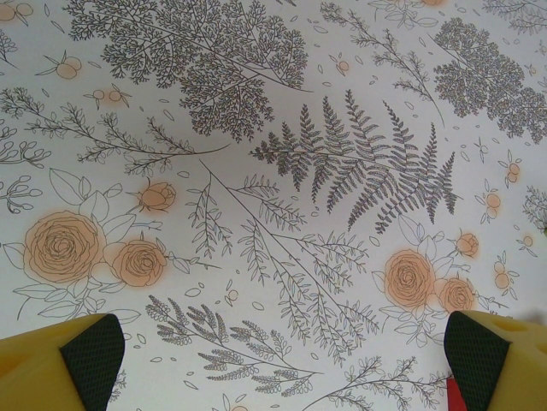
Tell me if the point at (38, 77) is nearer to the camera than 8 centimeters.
no
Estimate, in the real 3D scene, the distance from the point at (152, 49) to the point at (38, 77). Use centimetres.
7 centimeters
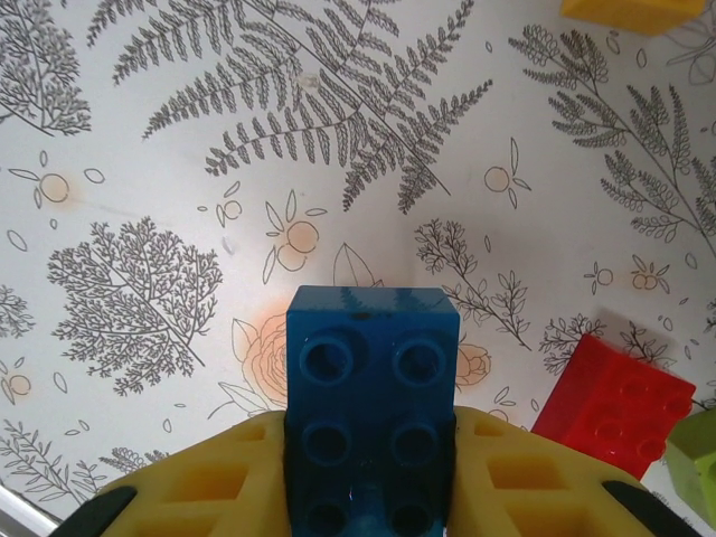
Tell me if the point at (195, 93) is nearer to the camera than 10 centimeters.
no
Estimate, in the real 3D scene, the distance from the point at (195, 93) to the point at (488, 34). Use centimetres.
9 centimeters
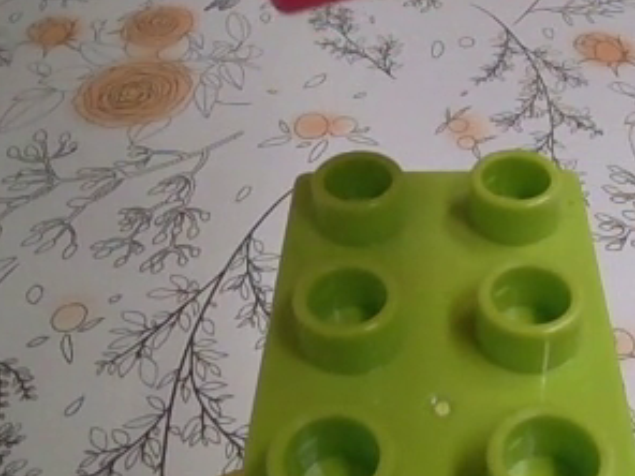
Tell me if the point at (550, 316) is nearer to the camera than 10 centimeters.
yes
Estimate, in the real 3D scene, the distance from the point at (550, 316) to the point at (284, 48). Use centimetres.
24 centimeters
